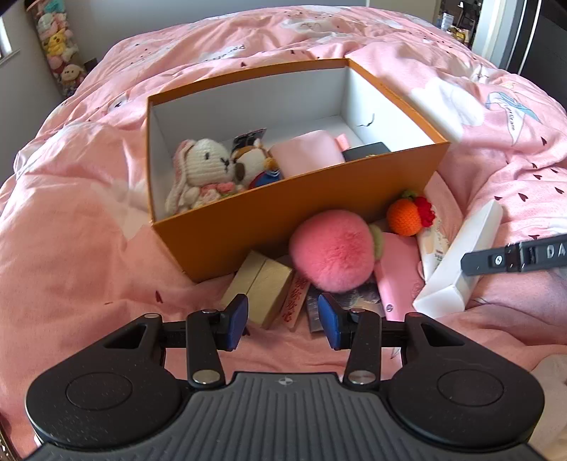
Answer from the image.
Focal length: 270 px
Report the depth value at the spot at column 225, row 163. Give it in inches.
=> 10.0
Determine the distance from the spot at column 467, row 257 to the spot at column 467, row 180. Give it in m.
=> 0.184
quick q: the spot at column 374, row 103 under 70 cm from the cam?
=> Yep.
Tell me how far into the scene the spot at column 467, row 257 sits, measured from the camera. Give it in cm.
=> 17.8
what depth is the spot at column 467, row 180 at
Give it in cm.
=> 29.7
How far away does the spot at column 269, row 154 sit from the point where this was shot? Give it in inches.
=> 12.3
